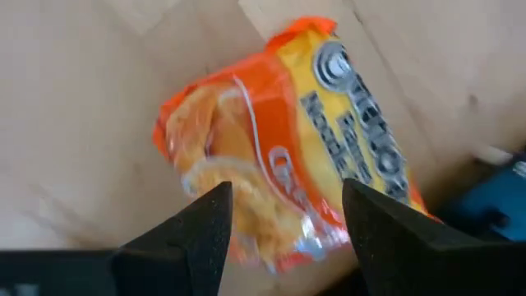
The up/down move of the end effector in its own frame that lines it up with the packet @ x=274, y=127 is 3.1 cm up.
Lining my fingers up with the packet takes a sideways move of 0.7 cm left.
